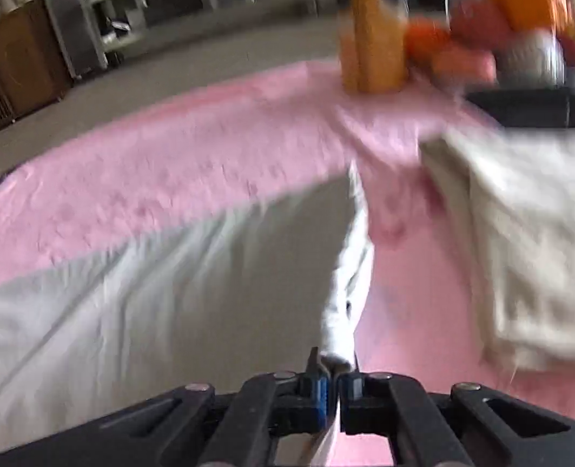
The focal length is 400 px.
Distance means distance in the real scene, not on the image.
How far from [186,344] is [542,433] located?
228 mm

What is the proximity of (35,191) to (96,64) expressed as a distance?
1952mm

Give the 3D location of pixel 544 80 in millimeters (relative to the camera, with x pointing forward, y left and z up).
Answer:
(407, -316, 202)

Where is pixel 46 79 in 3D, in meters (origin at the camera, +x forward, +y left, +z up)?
(1.817, 1.350, 0.859)

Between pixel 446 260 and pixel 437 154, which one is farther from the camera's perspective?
pixel 437 154

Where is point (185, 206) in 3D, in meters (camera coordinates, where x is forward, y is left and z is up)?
(0.365, 0.095, 0.026)

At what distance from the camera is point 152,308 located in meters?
0.281

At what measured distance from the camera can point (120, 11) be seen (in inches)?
74.61

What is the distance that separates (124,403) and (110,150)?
361 mm

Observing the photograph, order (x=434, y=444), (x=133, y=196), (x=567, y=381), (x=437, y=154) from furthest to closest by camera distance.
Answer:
(x=133, y=196) > (x=437, y=154) > (x=567, y=381) > (x=434, y=444)

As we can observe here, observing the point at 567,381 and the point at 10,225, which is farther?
the point at 10,225

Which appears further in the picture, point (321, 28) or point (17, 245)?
point (321, 28)

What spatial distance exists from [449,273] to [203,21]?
2.228m

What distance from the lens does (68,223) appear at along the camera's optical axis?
0.385m

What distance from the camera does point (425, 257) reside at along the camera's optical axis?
276mm

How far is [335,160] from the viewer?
379 mm

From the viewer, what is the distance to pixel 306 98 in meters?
0.487

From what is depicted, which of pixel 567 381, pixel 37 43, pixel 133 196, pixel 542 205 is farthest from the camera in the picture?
pixel 37 43

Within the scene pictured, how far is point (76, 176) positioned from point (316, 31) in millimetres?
1804

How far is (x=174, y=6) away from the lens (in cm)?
195.0

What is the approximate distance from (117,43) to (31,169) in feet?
5.951

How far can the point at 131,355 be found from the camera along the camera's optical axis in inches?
10.01

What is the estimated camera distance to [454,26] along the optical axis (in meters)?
0.445
